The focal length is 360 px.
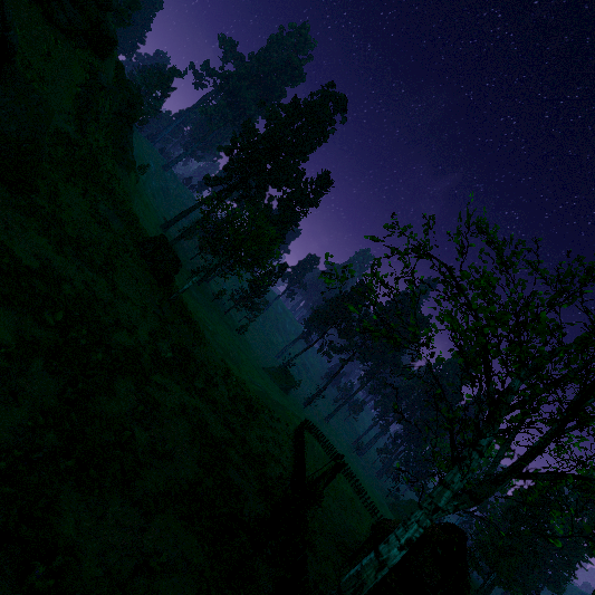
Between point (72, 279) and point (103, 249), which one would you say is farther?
point (103, 249)

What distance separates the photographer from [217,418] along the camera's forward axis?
65.4 feet

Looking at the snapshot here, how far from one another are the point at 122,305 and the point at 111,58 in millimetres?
21338

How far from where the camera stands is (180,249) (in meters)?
73.4

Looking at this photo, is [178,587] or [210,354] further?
[210,354]

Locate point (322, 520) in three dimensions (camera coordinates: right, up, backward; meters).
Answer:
(2.06, -18.99, -30.84)

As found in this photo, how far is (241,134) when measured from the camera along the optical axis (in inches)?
2460

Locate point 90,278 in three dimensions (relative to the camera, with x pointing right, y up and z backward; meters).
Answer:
(-10.22, 0.95, -17.92)

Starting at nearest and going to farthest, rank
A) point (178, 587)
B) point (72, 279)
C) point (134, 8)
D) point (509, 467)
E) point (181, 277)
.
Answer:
point (178, 587), point (509, 467), point (72, 279), point (181, 277), point (134, 8)

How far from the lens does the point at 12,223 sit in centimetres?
1462

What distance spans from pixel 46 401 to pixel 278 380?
194 feet

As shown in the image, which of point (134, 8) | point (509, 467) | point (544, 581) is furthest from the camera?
point (544, 581)

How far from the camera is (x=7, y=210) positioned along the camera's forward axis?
14822mm

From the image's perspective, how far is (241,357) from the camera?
170 feet

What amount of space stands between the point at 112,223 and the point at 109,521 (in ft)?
62.1

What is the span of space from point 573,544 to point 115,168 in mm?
109352

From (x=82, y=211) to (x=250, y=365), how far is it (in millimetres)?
37321

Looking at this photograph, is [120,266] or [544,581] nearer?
[120,266]

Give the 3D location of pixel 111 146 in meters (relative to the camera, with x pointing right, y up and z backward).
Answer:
(-16.84, 13.61, -32.36)

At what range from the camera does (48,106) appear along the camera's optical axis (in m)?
16.0

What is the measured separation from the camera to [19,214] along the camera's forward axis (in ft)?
50.8

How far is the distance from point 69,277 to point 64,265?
2.92 ft

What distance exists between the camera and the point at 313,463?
3860 cm
